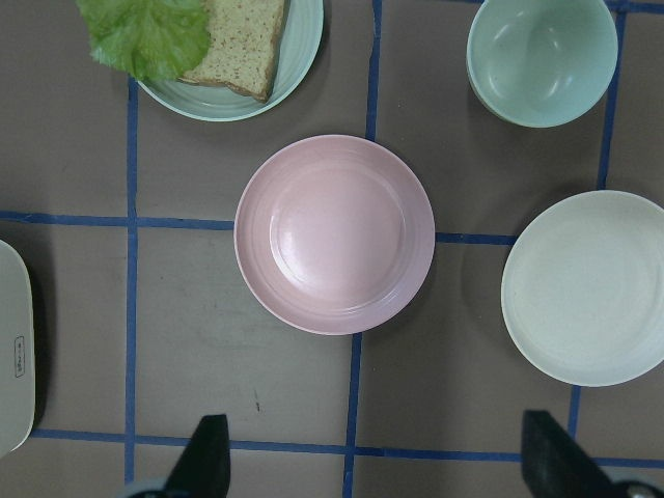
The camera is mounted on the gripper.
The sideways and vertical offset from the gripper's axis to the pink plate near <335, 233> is 12 millimeters to the left and 39 millimeters up.
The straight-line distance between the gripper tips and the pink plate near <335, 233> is 346 millimeters.
